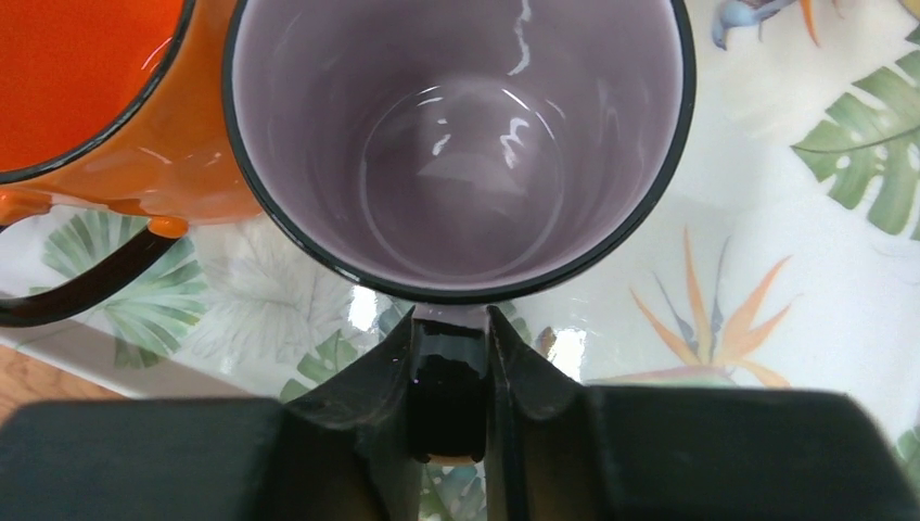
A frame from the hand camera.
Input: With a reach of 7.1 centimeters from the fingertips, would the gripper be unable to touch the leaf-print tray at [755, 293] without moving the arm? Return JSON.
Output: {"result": true}
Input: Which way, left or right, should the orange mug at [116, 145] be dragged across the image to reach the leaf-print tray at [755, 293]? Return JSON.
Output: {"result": "right"}
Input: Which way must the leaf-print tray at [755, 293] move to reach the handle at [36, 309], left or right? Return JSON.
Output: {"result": "left"}
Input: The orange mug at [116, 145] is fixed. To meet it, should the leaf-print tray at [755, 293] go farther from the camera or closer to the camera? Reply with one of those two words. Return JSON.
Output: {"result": "closer"}
